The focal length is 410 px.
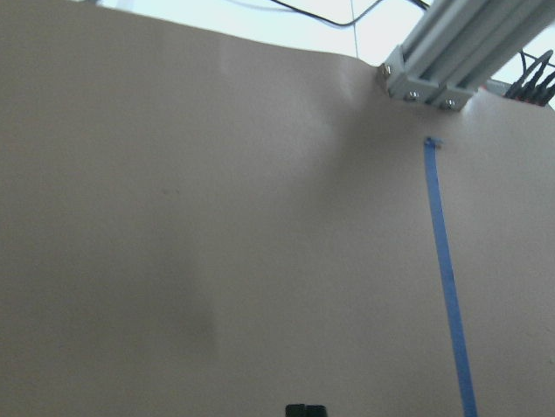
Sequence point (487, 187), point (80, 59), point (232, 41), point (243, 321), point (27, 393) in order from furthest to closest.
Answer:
point (487, 187) > point (232, 41) > point (80, 59) > point (243, 321) > point (27, 393)

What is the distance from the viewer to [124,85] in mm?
256

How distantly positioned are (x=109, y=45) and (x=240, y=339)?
202mm

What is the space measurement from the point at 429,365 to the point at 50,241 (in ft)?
0.749

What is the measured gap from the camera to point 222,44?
0.289m

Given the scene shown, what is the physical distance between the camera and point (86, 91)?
24.7cm

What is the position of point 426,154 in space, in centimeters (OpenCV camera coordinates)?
(11.3, -4.1, 30.8)

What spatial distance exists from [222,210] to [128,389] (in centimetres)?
10.7

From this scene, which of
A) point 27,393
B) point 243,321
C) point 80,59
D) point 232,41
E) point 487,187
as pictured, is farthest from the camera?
point 487,187

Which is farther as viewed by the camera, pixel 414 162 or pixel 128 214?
pixel 414 162

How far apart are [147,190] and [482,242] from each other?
9.21 inches

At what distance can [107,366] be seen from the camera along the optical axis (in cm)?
19.8

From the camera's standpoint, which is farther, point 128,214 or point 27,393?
point 128,214

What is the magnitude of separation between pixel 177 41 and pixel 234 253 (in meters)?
0.153

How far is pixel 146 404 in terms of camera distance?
0.196 m

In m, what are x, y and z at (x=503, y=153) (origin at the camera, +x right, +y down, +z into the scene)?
(0.186, -0.045, 0.333)

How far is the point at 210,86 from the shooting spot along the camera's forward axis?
27.4cm

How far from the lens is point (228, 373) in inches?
8.35

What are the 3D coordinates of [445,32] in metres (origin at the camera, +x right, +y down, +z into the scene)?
(0.106, -0.111, 0.257)

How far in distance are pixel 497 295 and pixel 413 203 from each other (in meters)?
0.085

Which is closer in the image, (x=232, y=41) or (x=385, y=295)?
(x=385, y=295)

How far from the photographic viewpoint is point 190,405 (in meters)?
0.201

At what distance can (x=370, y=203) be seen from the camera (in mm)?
279
